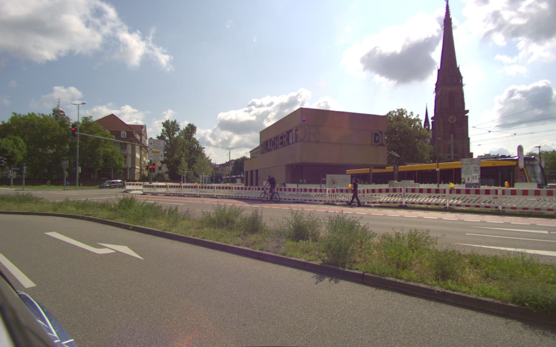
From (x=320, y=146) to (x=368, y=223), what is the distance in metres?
15.6

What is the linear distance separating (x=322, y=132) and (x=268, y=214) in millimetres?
14004

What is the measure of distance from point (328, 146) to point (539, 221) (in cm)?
1656

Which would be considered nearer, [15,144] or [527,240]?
[527,240]

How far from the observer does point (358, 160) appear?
26602 millimetres

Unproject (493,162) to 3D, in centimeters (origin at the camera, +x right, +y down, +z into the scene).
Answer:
(1682, -75, 2215)

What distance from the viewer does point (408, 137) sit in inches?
2860

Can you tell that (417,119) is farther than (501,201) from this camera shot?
Yes

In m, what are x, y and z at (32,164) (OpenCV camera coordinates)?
(-61.87, -1.85, 74.10)

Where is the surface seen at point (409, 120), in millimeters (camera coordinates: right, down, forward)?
(34721, -13044, 74128)

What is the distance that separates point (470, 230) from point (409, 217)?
128 inches

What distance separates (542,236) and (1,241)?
45.8 ft

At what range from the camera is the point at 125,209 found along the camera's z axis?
11791 mm

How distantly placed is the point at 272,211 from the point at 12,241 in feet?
31.6

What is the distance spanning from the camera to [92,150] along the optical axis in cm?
7699

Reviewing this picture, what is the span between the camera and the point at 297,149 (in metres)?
25.3

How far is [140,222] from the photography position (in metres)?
9.44

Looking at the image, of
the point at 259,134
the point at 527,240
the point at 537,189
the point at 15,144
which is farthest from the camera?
the point at 15,144

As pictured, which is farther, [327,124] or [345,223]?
[327,124]

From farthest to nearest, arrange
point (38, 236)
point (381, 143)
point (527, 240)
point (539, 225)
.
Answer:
point (381, 143), point (539, 225), point (38, 236), point (527, 240)

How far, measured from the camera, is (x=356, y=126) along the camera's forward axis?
26.6m

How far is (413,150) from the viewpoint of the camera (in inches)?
2898

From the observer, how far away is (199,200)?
22.2 m
